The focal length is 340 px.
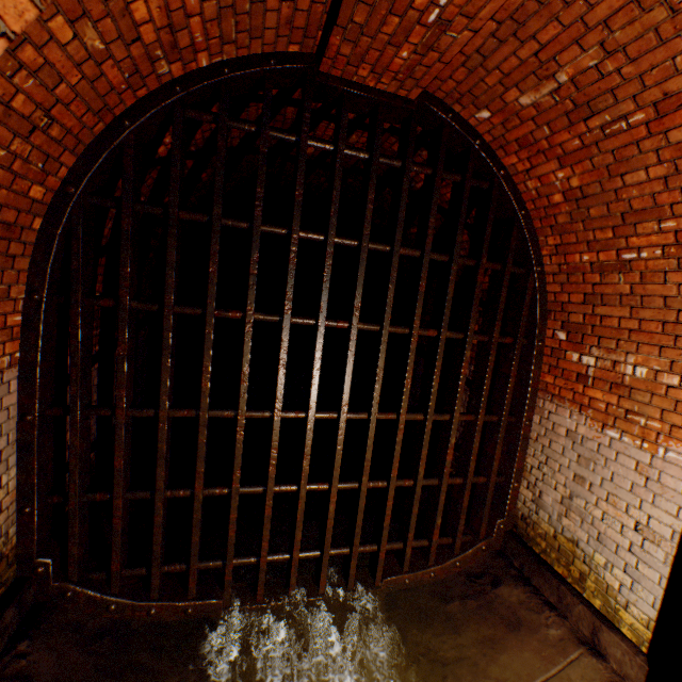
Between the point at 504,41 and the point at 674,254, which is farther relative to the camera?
the point at 674,254

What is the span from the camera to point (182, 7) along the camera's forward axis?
72.1 inches

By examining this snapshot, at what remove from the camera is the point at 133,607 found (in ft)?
9.41

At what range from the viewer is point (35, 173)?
2000 millimetres

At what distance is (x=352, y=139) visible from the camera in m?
3.62

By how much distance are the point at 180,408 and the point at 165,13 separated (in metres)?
2.55

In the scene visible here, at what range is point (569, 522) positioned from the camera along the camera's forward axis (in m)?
3.22

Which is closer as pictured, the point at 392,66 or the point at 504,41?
the point at 504,41

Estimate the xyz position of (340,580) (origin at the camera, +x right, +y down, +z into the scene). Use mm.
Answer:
(-6, 2502, 3566)

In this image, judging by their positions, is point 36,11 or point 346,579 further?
point 346,579

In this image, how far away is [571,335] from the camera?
326cm

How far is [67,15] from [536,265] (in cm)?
372

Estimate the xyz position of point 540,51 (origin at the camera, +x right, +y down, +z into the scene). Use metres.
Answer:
(1.24, -1.79, 2.11)

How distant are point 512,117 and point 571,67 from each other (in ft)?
1.85

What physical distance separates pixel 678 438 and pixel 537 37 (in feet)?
9.34

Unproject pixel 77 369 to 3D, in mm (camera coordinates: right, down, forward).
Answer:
(-1938, 208, 2506)

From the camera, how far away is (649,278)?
2547 mm

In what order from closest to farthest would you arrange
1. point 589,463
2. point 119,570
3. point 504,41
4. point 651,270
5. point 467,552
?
point 504,41
point 651,270
point 119,570
point 589,463
point 467,552

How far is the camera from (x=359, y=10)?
1972 millimetres

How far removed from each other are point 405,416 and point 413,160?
112 inches

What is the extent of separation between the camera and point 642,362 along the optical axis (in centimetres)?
268

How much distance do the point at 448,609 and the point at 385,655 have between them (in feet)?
2.51

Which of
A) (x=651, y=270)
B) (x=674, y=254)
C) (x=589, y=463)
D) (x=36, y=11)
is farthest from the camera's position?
(x=589, y=463)
